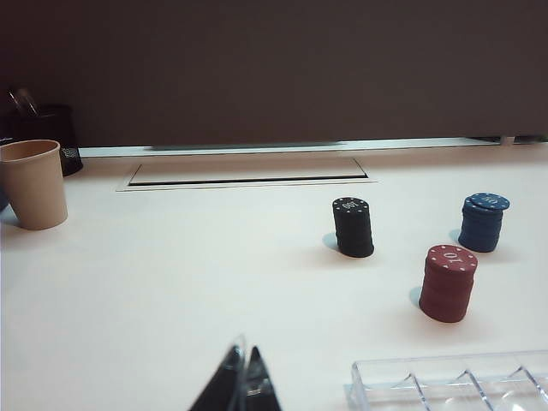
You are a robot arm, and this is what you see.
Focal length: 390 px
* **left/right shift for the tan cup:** left by 26.9 cm
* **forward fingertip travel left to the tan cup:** 32.5 cm
